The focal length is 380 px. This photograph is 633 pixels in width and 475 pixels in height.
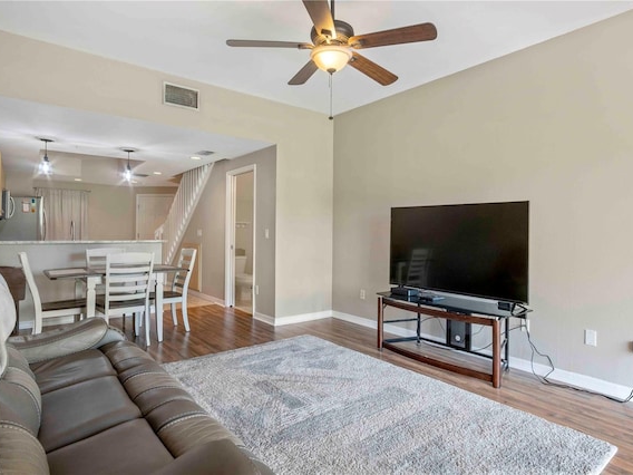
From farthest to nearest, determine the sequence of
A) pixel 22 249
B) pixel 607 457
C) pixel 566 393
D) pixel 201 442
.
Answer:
pixel 22 249 → pixel 566 393 → pixel 607 457 → pixel 201 442

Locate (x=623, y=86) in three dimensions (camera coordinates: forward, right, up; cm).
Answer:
(270, 223, 109)

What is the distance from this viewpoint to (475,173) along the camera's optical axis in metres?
3.61

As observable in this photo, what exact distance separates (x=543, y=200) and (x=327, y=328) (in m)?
2.70

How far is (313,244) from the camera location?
5.12 m

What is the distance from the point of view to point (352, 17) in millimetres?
2823

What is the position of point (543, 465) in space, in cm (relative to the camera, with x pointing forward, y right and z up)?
(187, 113, -113)

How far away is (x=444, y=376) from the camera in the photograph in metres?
3.08

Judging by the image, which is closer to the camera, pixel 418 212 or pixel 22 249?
pixel 418 212

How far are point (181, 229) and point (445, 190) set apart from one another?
17.5 feet

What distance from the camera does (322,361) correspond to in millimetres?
3357

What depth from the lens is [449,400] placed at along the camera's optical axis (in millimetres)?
2581

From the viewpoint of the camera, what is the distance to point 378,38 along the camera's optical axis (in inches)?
89.0

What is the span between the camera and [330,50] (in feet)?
7.67

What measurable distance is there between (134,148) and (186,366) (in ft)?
10.8

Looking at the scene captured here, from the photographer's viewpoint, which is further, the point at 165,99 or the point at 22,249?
the point at 22,249

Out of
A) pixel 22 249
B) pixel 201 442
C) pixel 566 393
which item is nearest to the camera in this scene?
pixel 201 442

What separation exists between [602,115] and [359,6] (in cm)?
198

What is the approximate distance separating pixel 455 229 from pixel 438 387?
1.36 m

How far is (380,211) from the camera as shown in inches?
180

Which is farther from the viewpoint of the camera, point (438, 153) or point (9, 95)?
point (438, 153)

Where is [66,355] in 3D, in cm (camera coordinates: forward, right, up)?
(209, -136, -64)

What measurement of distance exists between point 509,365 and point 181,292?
3791 millimetres
